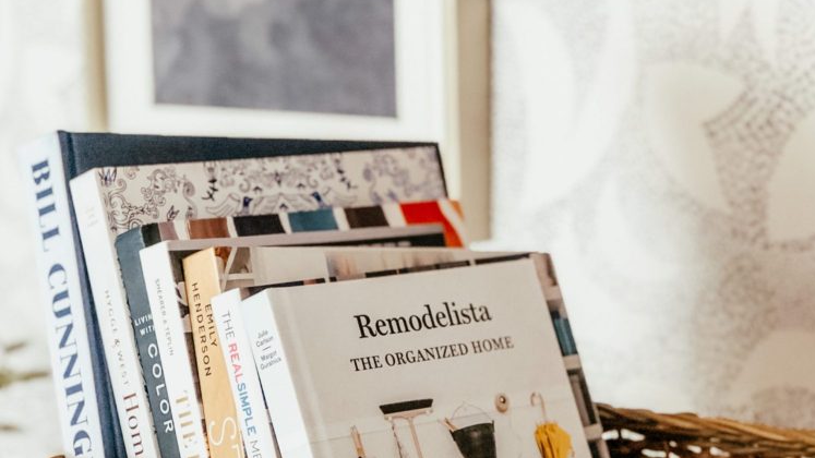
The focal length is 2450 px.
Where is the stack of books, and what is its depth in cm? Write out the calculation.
Location: (309, 334)
Edges: (36, 229), (606, 447)
Size in the image = sqrt((606 - 36)^2 + (447 - 229)^2) = 610 px
Real size: about 37.8 cm
Distance from the camera = focal length * real size / size in the image = 2450 * 37.8 / 610 = 151.8 cm
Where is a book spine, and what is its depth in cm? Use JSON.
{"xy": [64, 306], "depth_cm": 154.8}
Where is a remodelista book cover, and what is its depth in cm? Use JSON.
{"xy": [430, 398], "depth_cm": 148.7}
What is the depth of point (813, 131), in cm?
173.3
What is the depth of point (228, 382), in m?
1.479
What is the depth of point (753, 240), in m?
1.777
